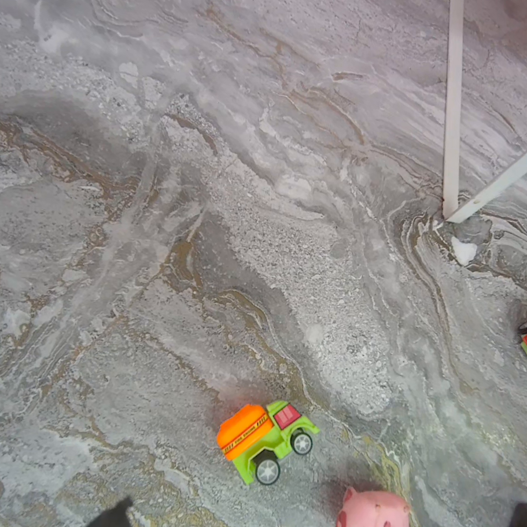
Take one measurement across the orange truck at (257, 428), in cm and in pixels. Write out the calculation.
Real span ≈ 3.3 cm
Opposite edges: (240, 409), (283, 457)
Apparent span = sqrt((283 - 240)^2 + (457 - 409)^2) = 64 px
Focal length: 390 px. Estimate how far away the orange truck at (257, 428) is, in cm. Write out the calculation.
Distance = focal length * real span / apparent span = 390 * 3.3 / 64 = 20.1 cm
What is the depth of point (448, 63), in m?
0.31
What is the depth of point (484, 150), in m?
0.30
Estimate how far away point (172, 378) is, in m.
0.23
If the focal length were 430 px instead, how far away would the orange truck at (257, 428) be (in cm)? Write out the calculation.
Distance = focal length * real span / apparent span = 430 * 3.3 / 64 = 22.2 cm
